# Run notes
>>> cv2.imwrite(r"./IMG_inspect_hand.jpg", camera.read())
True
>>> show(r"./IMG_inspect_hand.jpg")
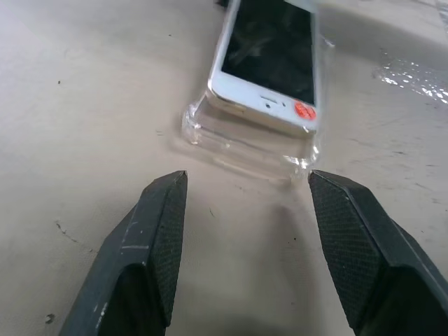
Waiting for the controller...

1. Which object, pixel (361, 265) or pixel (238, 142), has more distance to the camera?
Pixel (238, 142).
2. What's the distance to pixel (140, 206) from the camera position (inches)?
About 3.1 inches.
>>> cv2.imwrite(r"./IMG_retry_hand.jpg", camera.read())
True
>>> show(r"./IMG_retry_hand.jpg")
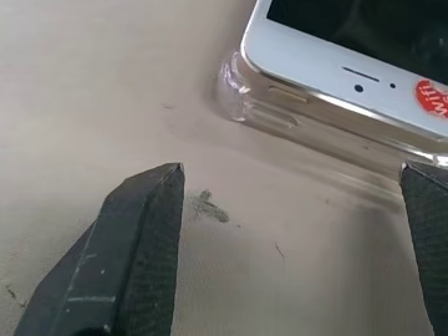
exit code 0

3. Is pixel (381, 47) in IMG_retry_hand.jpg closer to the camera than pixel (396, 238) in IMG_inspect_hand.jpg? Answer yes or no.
No.
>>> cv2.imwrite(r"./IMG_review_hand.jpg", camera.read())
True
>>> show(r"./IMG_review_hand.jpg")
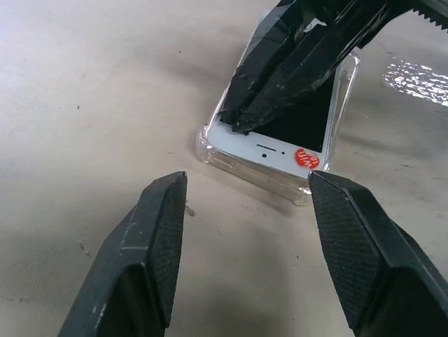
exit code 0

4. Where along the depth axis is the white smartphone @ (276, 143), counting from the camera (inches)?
About 5.0 inches.
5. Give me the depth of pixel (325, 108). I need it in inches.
About 5.6 inches.
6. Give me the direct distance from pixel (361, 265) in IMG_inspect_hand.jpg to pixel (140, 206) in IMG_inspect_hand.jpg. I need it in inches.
About 2.4 inches.
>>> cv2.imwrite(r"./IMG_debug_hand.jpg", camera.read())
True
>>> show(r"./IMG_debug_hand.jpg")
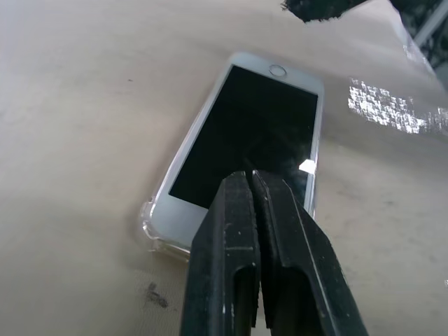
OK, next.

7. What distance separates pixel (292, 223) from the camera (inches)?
About 2.5 inches.
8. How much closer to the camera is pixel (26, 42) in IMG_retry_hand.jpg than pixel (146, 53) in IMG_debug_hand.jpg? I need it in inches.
1.5 inches.
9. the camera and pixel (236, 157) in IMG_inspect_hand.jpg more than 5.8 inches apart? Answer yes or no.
No.
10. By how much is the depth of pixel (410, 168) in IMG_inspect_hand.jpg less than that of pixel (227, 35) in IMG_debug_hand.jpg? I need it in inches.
2.4 inches.
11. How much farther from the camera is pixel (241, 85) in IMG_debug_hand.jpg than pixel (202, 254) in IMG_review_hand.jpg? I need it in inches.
2.1 inches.
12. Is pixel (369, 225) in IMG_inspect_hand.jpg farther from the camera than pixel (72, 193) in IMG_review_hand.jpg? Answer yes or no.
No.
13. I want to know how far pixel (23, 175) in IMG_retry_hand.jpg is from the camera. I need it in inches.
About 3.9 inches.
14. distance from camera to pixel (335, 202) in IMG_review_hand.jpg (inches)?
About 3.4 inches.
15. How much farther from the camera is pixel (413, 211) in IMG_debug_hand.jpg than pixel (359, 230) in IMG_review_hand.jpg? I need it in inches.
2.4 inches.
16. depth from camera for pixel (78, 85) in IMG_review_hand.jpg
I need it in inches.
About 5.6 inches.
